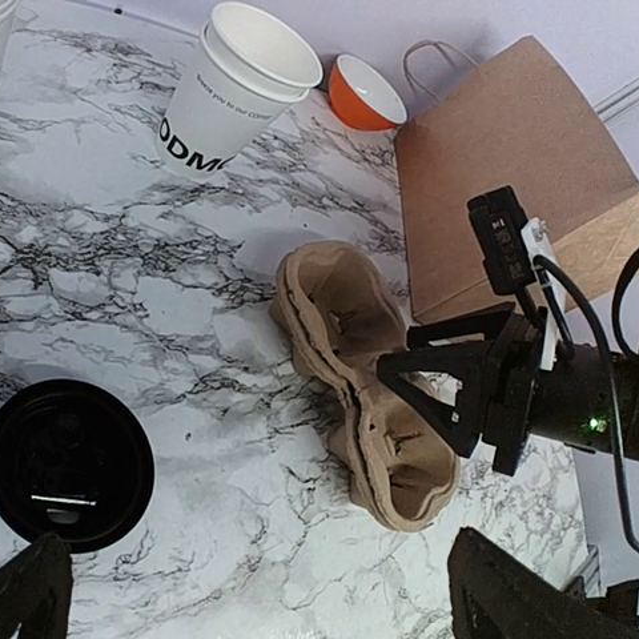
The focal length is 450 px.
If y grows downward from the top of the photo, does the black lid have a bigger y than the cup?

Yes

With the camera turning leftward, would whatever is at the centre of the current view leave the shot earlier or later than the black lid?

Earlier

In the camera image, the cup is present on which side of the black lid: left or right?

Right

